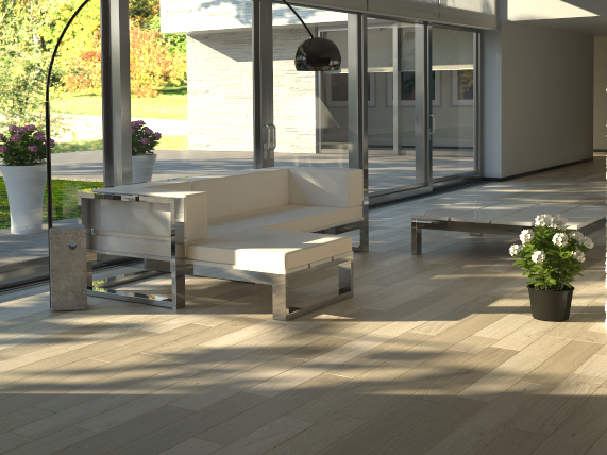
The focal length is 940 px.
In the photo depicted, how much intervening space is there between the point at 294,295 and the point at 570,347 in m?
1.76

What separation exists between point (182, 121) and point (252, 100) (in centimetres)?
100

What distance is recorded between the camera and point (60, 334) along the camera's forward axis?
486 cm

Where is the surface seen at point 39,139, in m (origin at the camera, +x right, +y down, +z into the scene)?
(-1.77, -0.58, 6.19)

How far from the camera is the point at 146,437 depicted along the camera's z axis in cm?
342

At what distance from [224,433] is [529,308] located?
2.57m

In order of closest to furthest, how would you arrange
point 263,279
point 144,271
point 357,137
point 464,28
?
point 263,279 < point 144,271 < point 357,137 < point 464,28

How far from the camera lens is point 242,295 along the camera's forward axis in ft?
19.2

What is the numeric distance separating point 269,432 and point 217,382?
2.11 ft

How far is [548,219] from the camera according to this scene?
17.0 feet

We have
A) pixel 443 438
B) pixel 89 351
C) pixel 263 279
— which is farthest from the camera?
pixel 263 279

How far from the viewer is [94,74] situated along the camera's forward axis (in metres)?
6.58

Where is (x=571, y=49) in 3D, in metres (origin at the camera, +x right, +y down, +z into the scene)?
(4.42, -2.96, 15.85)

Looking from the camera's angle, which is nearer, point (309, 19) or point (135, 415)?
point (135, 415)

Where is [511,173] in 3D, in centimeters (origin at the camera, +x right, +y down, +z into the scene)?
(294, -77, 1364)

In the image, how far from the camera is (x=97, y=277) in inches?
251

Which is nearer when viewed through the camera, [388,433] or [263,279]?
[388,433]

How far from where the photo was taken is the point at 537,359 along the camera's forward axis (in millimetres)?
4467

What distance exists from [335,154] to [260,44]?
1744mm

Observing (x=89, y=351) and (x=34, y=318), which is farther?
(x=34, y=318)

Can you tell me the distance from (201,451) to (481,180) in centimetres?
1055

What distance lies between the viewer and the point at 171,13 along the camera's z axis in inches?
281

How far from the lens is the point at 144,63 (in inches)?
272
